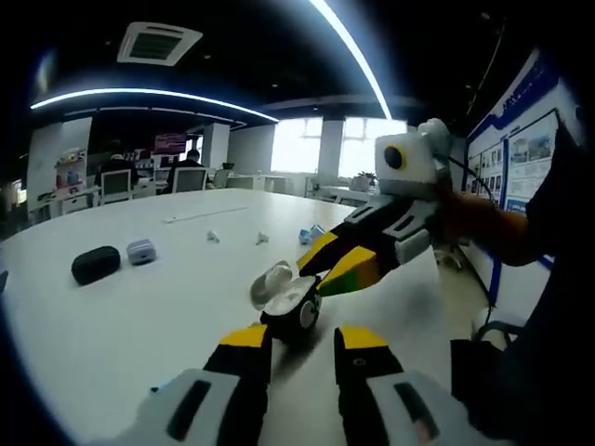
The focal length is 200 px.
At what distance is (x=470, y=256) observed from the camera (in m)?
2.122

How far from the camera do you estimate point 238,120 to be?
17.499 ft

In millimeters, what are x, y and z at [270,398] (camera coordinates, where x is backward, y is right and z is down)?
(-91, -21, 103)

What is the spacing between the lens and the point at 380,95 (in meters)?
2.585

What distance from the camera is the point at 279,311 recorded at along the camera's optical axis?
0.403 feet

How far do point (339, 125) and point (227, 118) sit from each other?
11.487ft

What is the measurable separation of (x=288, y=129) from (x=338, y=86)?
244.6 centimetres

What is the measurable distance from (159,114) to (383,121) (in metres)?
6.037

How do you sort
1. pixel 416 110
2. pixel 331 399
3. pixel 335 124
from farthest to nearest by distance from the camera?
pixel 335 124 → pixel 416 110 → pixel 331 399

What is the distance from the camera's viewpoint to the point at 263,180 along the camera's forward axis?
13.771ft

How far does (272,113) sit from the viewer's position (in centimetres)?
487.6

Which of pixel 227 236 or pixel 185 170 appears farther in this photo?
pixel 185 170

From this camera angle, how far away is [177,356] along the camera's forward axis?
0.104 metres

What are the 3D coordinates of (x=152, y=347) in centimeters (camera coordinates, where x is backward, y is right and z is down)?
(-10.2, -11.9, 9.0)

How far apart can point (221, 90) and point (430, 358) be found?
478.9cm

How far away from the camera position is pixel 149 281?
0.597 feet

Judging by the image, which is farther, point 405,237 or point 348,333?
point 405,237
